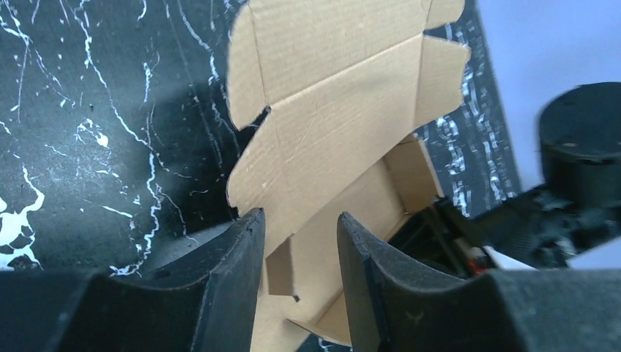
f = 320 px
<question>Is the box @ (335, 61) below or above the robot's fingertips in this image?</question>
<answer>above</answer>
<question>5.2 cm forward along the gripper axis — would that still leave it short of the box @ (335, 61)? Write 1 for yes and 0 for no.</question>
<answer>1</answer>
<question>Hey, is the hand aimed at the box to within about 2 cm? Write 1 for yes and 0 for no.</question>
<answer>0</answer>
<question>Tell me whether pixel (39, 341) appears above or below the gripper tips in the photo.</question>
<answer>below</answer>
